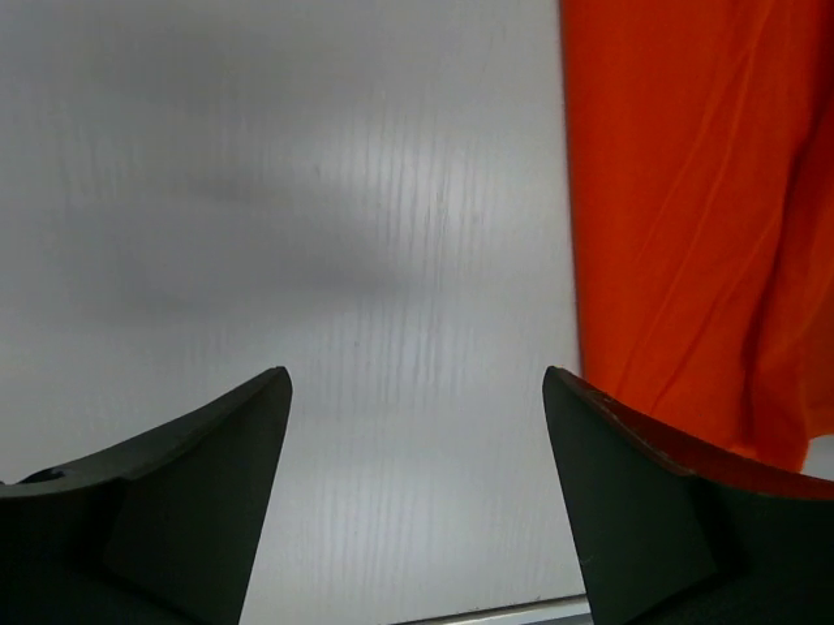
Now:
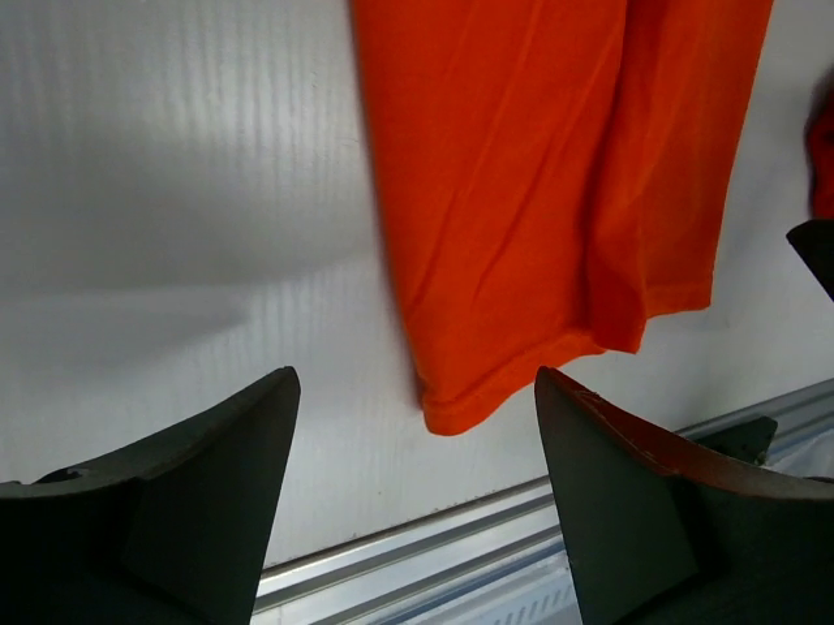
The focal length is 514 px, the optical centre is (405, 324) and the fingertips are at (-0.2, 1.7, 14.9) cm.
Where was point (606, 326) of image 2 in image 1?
[769, 444]
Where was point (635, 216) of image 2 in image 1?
[796, 355]
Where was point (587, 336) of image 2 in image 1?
[751, 451]
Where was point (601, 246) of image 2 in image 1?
[766, 376]
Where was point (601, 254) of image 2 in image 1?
[762, 385]
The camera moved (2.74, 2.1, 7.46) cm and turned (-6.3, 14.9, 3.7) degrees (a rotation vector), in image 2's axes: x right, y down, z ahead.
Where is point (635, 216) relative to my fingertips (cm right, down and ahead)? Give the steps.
Same point in image 1: (796, 355)
Lens distortion: small
Without the rotation = (796, 355) rotated by (6.3, -14.9, -3.7) degrees = (616, 280)
Parallax in y = 280 − 216 = 64 px
Pixels from centre = 280 − 324 = -44 px
Depth = (focal length × move down − pixels from centre × move ahead) / parallax = (514 × 2.1 − (-44) × 7.46) / 64 = (1079.4 − (-328.24)) / 64 = 1407.64 / 64 = 22.0 cm
Right of the camera ≈ 10.0 cm
Down from the camera ≈ -4.7 cm
From the fingertips = (right, down, depth) − fingertips = (10.0, -4.7, 22.0) − (-0.2, 1.7, 14.9) = (10.2, -6.4, 7.1) cm
Would the fingertips close on that exact spot? no
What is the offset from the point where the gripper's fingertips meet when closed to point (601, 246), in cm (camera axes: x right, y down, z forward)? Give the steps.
Same point in image 1: (766, 376)
Lens distortion: small
Without the rotation = (766, 376) rotated by (6.3, -14.9, -3.7) degrees = (594, 300)
Parallax in y = 300 − 246 = 54 px
Pixels from centre = 300 − 324 = -24 px
Depth = (focal length × move down − pixels from centre × move ahead) / parallax = (514 × 2.1 − (-24) × 7.46) / 54 = (1079.4 − (-179.04)) / 54 = 1258.44 / 54 = 23.3 cm
Right of the camera = (x − centre x) × depth / focal length = (601 − 405) × 23.3 / 514 = 8.9 cm
Down from the camera = (y − centre y) × depth / focal length = (246 − 324) × 23.3 / 514 = -3.5 cm
From the fingertips = (right, down, depth) − fingertips = (8.9, -3.5, 23.3) − (-0.2, 1.7, 14.9) = (9.1, -5.2, 8.4) cm
Would the fingertips close on that exact spot? no
